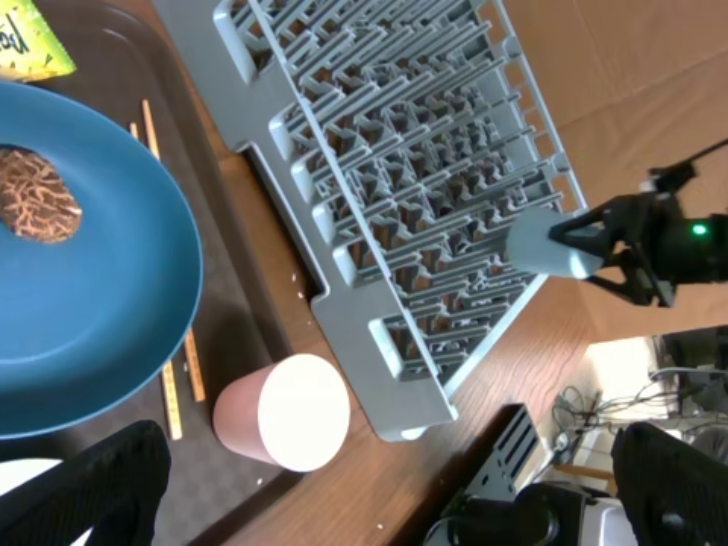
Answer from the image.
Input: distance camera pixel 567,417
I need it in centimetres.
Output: 251.2
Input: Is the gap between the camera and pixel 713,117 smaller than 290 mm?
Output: No
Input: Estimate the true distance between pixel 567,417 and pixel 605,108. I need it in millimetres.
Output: 2121
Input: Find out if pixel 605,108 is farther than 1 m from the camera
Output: No
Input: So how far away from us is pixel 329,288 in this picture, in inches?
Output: 17.7
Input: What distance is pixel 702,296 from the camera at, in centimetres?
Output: 79.2
